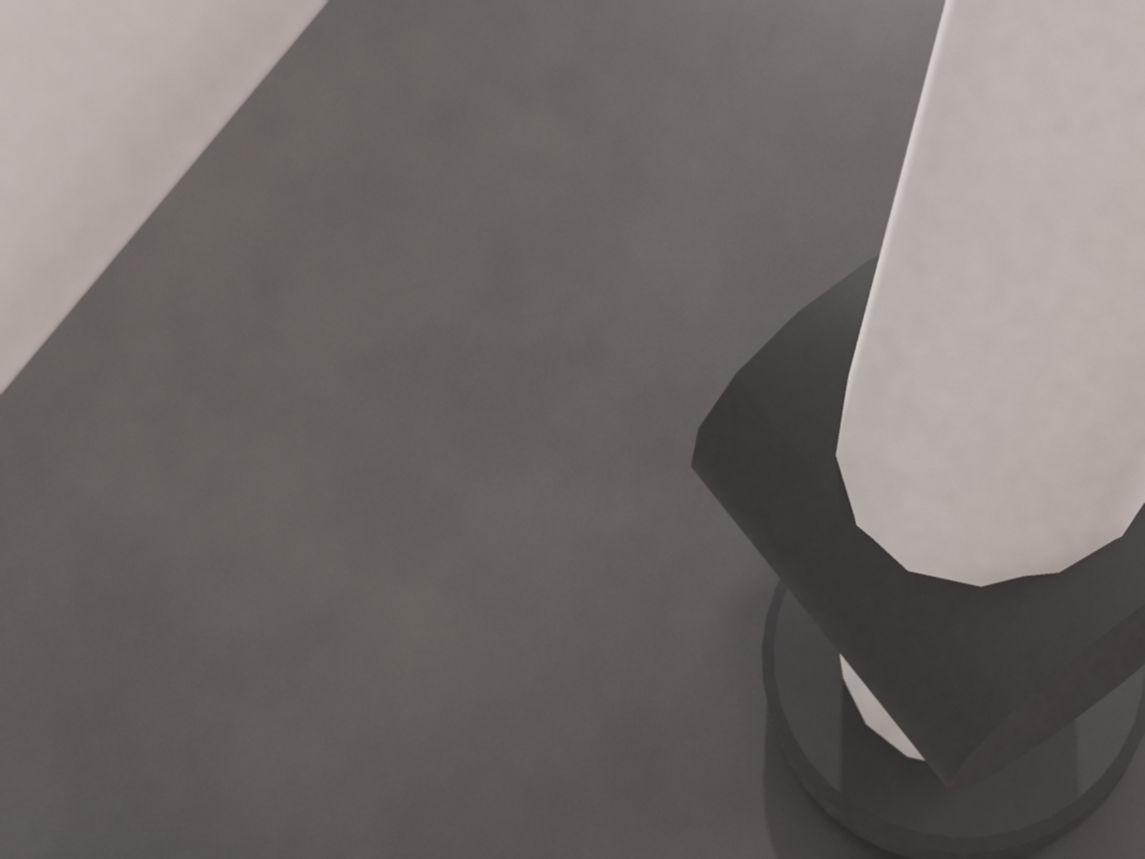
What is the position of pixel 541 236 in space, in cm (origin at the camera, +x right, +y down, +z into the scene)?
(-1.1, -6.8, 74.7)

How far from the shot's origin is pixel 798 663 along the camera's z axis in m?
0.647

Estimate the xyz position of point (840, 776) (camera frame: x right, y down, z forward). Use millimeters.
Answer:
(80, 104, 634)

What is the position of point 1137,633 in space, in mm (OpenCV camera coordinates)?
(126, 45, 471)

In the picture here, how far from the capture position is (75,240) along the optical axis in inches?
6.52

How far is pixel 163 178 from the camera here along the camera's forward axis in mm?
168

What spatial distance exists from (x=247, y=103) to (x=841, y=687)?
317 mm

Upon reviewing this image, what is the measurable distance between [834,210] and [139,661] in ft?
0.933

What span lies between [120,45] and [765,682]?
522mm

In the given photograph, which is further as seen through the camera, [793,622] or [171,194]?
[171,194]

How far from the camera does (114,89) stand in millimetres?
150

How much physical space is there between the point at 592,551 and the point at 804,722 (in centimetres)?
10.3

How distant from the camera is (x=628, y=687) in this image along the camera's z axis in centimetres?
68.9

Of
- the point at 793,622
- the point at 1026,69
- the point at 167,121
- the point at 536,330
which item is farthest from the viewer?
the point at 536,330

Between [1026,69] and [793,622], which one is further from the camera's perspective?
[793,622]

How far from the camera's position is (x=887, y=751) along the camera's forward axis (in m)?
0.634

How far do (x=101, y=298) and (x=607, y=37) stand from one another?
0.207 meters

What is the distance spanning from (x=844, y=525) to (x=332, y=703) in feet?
0.922

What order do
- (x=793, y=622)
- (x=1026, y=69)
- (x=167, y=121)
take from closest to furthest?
1. (x=167, y=121)
2. (x=1026, y=69)
3. (x=793, y=622)

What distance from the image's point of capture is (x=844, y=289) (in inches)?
18.71

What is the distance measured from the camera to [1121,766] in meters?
0.625

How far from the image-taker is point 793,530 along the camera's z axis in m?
0.481
